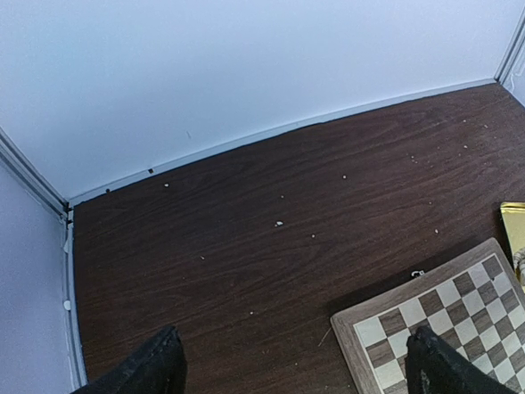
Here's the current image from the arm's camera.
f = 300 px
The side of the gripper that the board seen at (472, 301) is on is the right.
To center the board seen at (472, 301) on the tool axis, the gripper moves 248 millimetres right and 198 millimetres down.
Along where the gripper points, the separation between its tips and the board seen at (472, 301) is 194 millimetres.
